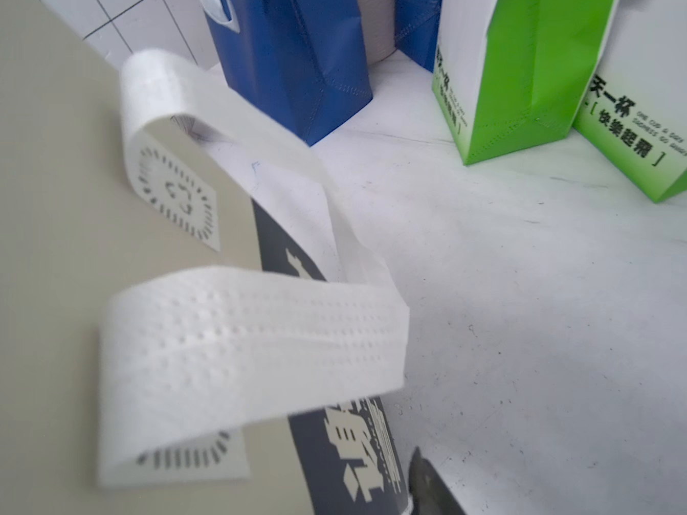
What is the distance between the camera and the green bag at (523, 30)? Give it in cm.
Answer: Approximately 24.7 cm.
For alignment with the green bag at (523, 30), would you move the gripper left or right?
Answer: Right.
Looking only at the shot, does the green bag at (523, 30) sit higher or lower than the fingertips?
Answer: Higher.
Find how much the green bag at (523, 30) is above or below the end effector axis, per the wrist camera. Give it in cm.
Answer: 13.1 cm up.
